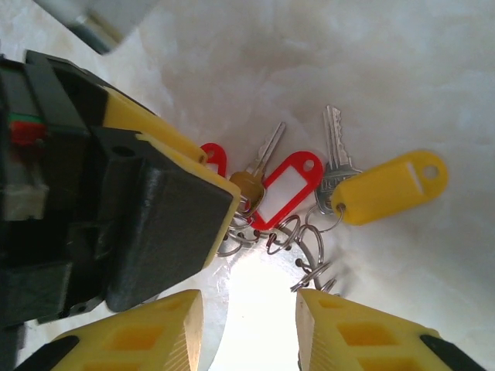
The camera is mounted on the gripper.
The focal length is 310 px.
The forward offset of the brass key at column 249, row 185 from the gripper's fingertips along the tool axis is 7 centimetres.
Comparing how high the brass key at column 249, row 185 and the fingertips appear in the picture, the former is higher.
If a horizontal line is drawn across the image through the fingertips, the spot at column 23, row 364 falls below it.
